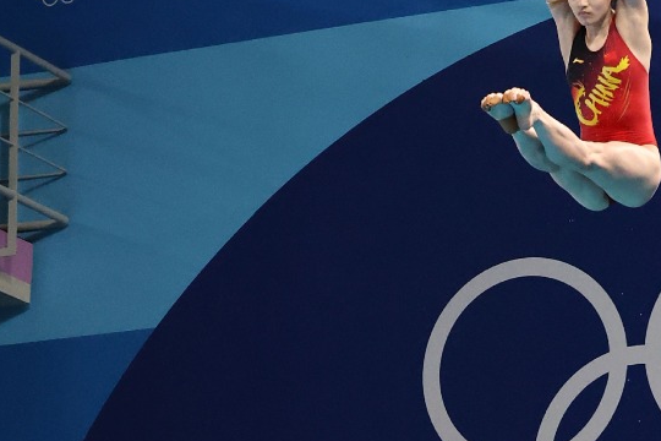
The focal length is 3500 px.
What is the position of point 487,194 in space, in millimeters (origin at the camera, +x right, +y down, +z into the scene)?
(779, -130, 17322)

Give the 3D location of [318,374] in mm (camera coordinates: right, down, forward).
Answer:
(-59, 774, 17638)

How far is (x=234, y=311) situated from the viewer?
1814 centimetres

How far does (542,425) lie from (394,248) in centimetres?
138

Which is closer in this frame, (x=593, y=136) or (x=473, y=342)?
(x=593, y=136)

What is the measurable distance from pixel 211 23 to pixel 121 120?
75cm

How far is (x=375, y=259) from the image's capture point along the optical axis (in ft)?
57.9

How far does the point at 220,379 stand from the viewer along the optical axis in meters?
18.0

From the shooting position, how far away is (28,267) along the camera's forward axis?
62.7 feet

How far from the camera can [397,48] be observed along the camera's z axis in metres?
18.0

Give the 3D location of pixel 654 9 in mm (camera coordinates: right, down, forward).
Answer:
(1586, -1034, 17115)

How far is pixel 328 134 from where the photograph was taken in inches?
715

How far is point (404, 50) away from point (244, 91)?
3.45 feet

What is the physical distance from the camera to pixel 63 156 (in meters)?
19.3

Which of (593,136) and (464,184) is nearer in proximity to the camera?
(593,136)

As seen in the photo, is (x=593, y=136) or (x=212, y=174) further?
(x=212, y=174)

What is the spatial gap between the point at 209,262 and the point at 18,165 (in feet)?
5.69

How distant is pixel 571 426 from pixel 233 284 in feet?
7.74

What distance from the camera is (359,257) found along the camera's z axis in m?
17.7

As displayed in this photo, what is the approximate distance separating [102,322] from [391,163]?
6.35 feet

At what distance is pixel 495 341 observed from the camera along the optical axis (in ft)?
56.0
